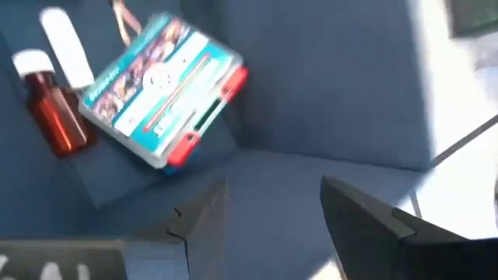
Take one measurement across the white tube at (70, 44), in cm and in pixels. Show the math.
Physical size ≈ 3.0 cm
Endpoints: (54, 53), (80, 40)
Size in the image = √((80 − 54)² + (53 − 40)²) = 29 px
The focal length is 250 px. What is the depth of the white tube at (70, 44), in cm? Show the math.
Depth = focal length × physical size ÷ size in the image = 250 × 3.0 ÷ 29 = 25.9 cm
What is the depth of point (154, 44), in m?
0.276
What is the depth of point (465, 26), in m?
2.007
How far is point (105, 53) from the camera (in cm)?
29.5
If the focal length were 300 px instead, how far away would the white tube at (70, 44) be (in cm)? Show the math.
Depth = focal length × physical size ÷ size in the image = 300 × 3.0 ÷ 29 = 31.0 cm
